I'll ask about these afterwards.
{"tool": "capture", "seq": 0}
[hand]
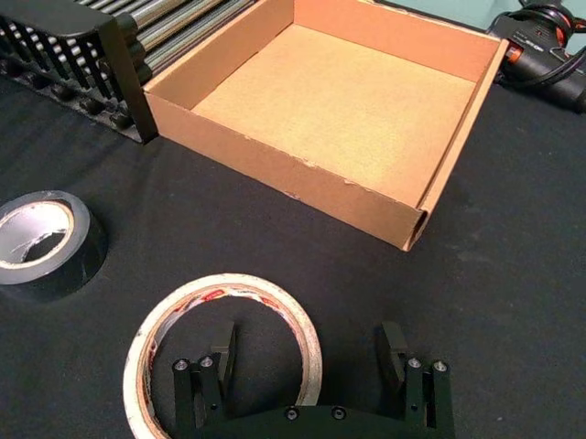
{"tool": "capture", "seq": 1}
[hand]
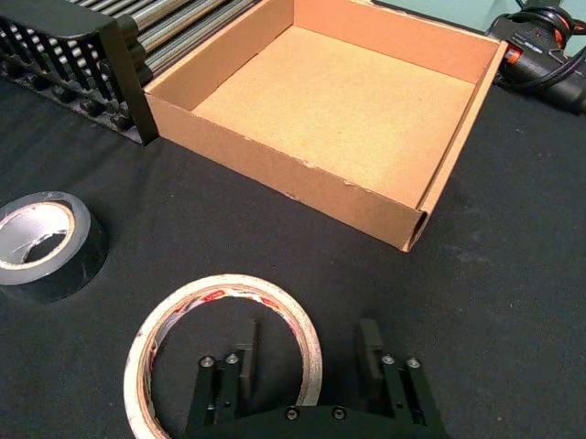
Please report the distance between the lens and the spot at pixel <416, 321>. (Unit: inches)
roughly 7.5 inches
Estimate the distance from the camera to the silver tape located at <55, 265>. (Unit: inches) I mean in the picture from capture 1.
roughly 7.1 inches
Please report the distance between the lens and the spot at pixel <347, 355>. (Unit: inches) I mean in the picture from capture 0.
roughly 7.1 inches
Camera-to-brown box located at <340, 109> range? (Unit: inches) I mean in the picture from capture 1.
roughly 11.3 inches
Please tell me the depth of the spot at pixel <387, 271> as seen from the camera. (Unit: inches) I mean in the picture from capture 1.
roughly 8.2 inches
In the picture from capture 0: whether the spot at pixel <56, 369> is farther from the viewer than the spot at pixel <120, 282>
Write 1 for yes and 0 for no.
0
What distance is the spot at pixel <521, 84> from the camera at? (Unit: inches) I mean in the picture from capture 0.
roughly 11.6 inches
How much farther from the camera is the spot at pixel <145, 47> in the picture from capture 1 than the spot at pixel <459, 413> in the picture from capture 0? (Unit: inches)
2.6 inches
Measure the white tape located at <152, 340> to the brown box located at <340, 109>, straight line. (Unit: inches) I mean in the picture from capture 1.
roughly 8.4 inches
